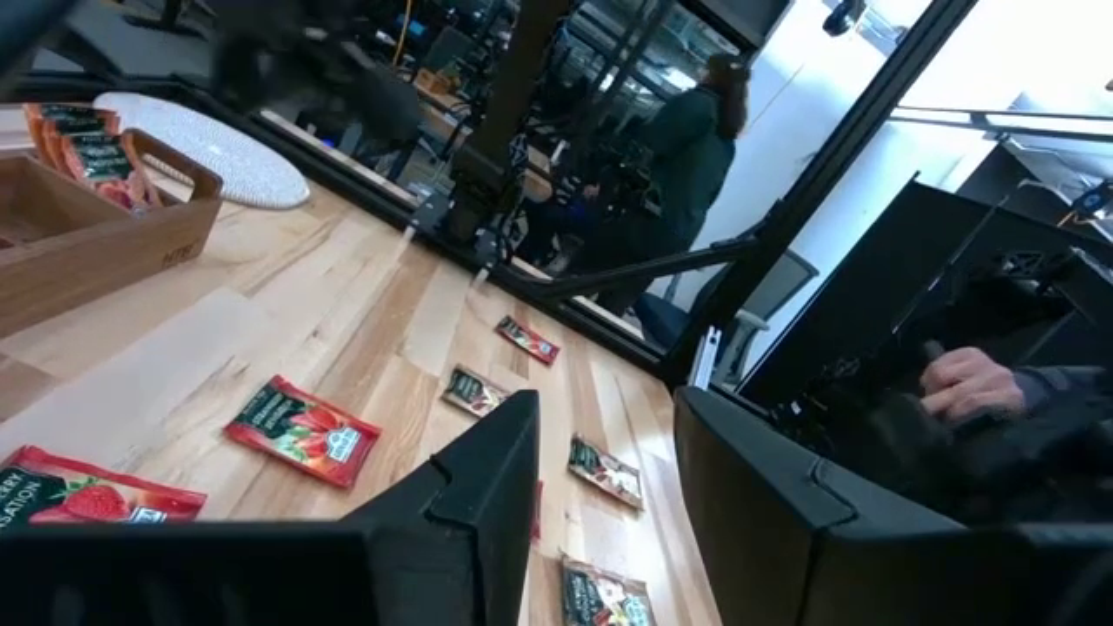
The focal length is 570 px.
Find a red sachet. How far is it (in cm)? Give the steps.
Position in the image: (287, 423)
Endpoints: (248, 403), (362, 463)
Apparent size = sqrt((362 - 248)^2 + (463 - 403)^2) = 129 px
True size ≈ 7.4 cm
Depth = focal length * true size / apparent size = 570 * 7.4 / 129 = 32.7 cm
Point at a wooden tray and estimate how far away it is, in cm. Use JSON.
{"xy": [82, 249], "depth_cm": 29.4}
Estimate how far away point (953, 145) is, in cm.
316.3
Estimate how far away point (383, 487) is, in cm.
33.6
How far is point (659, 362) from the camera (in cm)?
83.3
